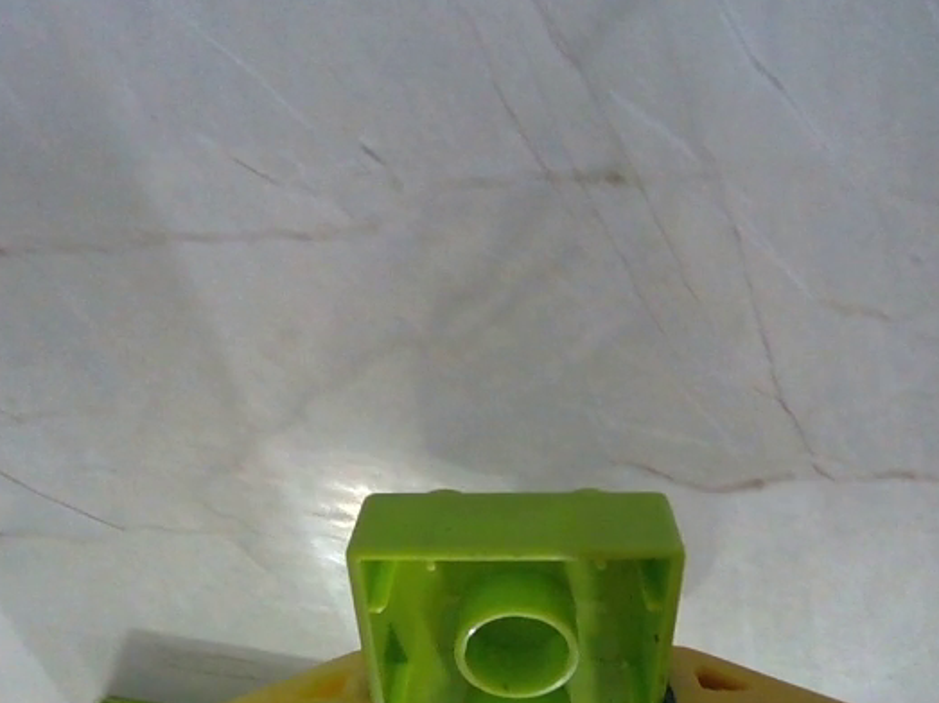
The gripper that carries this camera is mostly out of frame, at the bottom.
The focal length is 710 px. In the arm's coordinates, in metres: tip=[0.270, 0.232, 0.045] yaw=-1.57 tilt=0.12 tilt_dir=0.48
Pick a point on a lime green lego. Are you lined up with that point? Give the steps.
Lime green lego: at (516, 610)
Going straight down, the gripper lands at: (521, 689)
Gap right in the image ≈ 0.000 m
Gap up in the image ≈ 0.022 m
Image right, in the arm's axes = (cos(yaw), sin(yaw)) = (cos(-1.57), sin(-1.57)) = (0.001, -1.000)
Image up, in the arm's axes = (-sin(yaw), cos(yaw)) = (1.000, 0.001)
Move = gap right × image right + gap up × image up = 0.000 × (0.001, -1.000) + 0.022 × (1.000, 0.001) = (0.022, 0.000) m
Target = tip + move = (0.270, 0.232) + (0.022, 0.000) = (0.292, 0.232) m
Length of the move = √(0.022² + 0.000²) = 0.022 m
Lined up (within 0.02 m)? 0.022 ≥ 0.02, so no
